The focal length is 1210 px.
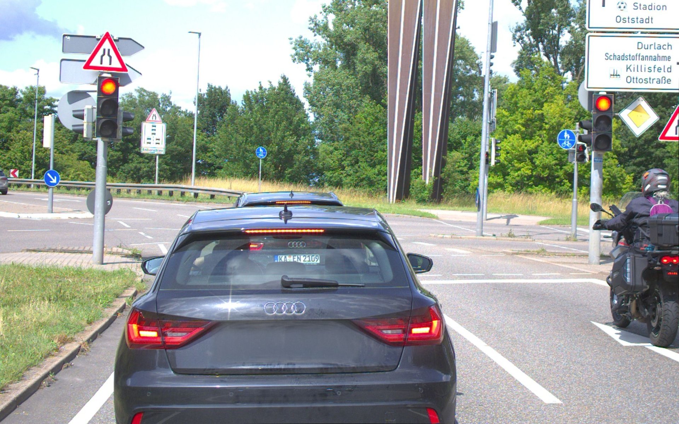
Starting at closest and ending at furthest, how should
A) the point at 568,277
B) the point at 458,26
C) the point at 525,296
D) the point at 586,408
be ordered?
the point at 586,408 < the point at 525,296 < the point at 568,277 < the point at 458,26

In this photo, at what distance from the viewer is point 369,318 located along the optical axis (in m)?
5.86

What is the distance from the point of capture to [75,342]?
11169 mm

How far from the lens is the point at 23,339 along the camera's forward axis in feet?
35.6

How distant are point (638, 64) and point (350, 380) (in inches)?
748

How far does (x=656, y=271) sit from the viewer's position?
1110 centimetres

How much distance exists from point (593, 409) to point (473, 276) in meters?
11.4

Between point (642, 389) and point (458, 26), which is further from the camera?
point (458, 26)

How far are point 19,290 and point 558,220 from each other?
36.7m

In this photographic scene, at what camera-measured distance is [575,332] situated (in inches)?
504

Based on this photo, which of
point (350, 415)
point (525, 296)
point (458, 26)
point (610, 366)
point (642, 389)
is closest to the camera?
point (350, 415)

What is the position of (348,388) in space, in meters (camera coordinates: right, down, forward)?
(0.06, 0.85, 5.74)

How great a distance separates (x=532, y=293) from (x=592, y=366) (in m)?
6.79

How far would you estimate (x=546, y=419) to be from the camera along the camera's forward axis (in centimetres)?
799

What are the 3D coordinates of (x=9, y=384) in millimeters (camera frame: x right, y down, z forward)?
(-2285, 1227, 8433)

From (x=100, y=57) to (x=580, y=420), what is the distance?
15830mm

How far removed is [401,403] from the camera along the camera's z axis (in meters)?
5.75

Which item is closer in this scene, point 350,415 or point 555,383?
point 350,415

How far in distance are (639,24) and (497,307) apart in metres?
10.3

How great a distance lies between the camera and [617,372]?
1028 cm

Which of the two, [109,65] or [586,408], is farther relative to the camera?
[109,65]

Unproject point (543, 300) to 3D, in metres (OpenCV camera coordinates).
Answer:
(2.73, 1.22, 16.07)

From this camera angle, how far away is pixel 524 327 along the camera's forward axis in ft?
43.4
